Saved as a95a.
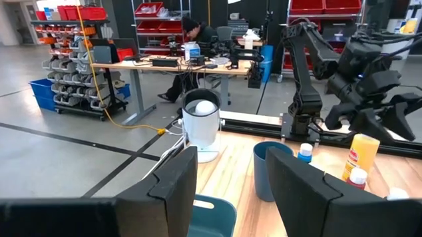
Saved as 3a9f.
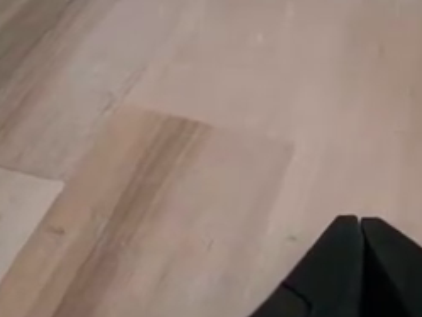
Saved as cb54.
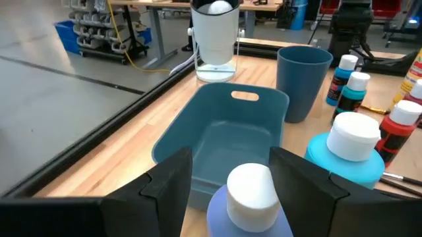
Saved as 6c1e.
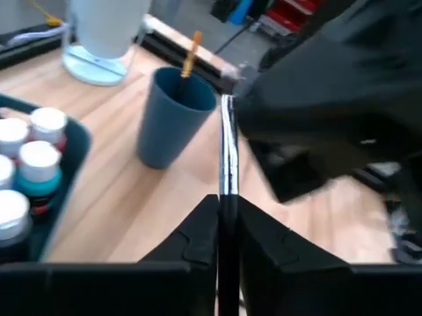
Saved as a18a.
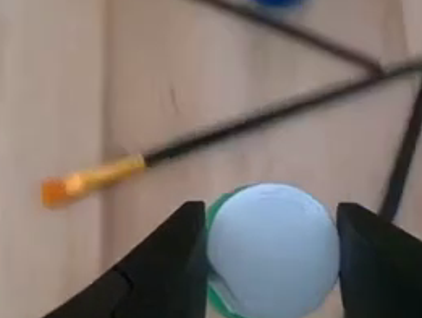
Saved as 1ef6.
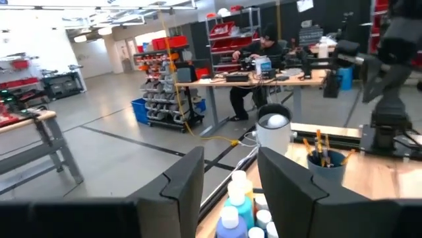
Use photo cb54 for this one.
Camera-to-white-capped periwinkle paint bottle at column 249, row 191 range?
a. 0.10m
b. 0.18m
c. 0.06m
a. 0.10m
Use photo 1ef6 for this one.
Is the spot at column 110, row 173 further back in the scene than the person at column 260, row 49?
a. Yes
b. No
b. No
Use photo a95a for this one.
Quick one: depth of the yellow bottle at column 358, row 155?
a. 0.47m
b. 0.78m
a. 0.47m
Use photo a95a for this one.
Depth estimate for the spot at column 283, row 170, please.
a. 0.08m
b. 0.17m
a. 0.08m
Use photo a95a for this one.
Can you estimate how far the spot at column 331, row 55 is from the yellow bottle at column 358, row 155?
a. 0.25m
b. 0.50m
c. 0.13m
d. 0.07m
a. 0.25m
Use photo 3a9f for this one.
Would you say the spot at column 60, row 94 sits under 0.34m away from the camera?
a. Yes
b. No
a. Yes
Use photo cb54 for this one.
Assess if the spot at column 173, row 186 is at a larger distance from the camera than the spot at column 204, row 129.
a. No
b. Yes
a. No
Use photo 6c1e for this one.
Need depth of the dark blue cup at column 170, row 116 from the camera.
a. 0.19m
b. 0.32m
b. 0.32m
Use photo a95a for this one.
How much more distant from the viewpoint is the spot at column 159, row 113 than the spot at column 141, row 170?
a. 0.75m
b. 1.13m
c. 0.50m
b. 1.13m
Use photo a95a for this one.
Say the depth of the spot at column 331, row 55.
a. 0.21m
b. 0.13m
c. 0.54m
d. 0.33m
c. 0.54m
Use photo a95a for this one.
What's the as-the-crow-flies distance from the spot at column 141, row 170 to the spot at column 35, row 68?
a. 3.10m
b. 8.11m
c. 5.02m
c. 5.02m
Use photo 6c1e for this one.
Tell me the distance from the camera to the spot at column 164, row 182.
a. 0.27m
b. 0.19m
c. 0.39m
c. 0.39m
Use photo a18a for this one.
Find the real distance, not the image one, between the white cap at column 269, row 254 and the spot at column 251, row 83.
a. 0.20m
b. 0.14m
b. 0.14m
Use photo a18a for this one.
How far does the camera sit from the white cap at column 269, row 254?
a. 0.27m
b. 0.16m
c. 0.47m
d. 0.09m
d. 0.09m
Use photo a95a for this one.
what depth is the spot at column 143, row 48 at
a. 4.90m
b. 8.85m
a. 4.90m
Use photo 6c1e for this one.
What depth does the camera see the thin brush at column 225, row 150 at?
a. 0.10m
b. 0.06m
a. 0.10m
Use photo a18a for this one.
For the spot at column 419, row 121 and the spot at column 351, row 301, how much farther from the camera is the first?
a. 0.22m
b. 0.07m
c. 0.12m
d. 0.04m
c. 0.12m
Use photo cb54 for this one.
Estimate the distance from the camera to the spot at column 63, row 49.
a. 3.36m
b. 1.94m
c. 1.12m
a. 3.36m
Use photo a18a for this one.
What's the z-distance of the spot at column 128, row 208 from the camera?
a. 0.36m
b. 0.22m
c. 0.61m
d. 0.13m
b. 0.22m
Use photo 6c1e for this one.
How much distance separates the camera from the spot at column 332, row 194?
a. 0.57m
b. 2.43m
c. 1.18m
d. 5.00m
a. 0.57m
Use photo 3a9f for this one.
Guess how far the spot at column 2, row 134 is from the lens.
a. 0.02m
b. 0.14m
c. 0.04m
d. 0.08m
b. 0.14m
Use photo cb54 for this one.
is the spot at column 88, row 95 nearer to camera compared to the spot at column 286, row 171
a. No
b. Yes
a. No
